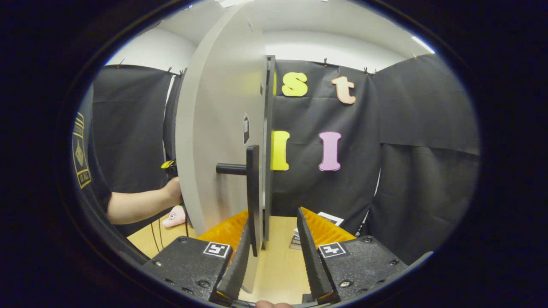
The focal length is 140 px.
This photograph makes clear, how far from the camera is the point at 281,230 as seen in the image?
719 millimetres

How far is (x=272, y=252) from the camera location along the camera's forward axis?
0.542 metres

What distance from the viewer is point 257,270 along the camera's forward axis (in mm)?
417

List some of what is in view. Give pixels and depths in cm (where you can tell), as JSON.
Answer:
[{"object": "cabinet door", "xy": [218, 141]}, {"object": "wooden table", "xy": [274, 265], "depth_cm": 45.3}]

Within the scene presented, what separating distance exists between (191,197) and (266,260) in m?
0.576

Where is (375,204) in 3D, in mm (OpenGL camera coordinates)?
(795, -320, -812)

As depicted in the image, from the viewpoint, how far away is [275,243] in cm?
61.1

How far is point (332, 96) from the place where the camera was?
0.764 metres

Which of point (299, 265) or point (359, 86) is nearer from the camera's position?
point (299, 265)

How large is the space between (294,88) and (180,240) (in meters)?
1.004

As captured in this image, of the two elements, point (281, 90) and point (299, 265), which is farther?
point (281, 90)

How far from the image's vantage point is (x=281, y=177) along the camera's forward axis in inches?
34.93

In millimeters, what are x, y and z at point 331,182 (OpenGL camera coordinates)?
(400, -108, -858)

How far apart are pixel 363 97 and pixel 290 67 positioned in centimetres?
57.5

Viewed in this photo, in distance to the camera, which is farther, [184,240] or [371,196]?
[371,196]

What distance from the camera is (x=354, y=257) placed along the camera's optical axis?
2.18 inches

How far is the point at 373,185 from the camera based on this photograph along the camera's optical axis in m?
0.830

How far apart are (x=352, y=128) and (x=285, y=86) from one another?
0.548 metres
